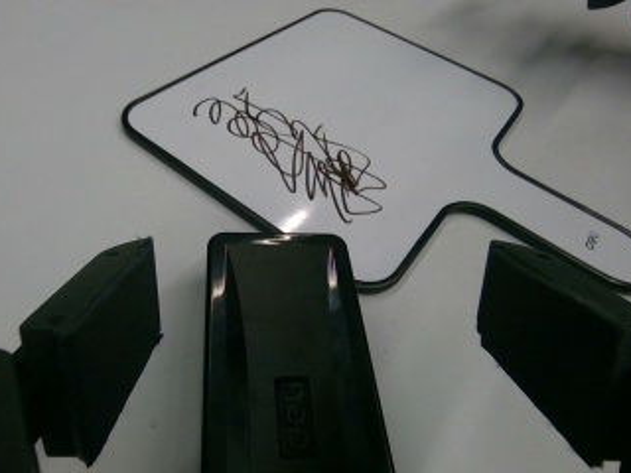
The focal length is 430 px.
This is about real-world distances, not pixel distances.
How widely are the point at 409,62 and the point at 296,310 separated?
0.230m

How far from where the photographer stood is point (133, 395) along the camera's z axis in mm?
137

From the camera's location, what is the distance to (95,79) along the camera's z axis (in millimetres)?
235

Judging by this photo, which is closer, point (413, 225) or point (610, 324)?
point (610, 324)

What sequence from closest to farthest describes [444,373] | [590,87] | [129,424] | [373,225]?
[129,424], [444,373], [373,225], [590,87]

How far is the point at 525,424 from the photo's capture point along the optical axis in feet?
0.514

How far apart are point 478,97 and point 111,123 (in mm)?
224

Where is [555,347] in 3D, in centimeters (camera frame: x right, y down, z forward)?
(4.2, 2.0, 7.9)

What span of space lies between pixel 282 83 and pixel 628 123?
0.236m

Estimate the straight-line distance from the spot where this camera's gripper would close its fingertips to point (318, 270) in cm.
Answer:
3.2

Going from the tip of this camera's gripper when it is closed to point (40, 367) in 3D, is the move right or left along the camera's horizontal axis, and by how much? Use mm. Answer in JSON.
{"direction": "left", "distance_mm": 42}

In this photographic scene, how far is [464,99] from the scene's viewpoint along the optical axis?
281 millimetres

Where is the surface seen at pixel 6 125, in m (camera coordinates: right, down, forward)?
(-0.155, -0.056, 0.202)

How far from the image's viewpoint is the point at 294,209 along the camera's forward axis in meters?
0.195

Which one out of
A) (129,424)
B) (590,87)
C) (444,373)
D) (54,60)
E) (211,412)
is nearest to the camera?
(211,412)

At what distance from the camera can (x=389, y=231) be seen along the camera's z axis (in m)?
0.197

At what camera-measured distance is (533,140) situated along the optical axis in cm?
27.0

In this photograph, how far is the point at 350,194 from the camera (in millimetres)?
208

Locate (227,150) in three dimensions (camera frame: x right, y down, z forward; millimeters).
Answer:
(-44, -43, 212)

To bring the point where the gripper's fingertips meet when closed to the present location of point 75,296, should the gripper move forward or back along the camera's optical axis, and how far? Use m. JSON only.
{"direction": "back", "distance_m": 0.045}

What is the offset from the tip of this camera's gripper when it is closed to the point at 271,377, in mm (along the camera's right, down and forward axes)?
(-13, 32, 5)

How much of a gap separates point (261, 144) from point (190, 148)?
0.036 m

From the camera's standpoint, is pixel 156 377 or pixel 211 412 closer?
pixel 211 412

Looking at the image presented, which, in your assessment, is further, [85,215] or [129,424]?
[85,215]

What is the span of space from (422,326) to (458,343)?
0.015 metres

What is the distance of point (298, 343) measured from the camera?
5.00 inches

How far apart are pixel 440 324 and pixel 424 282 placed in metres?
0.019
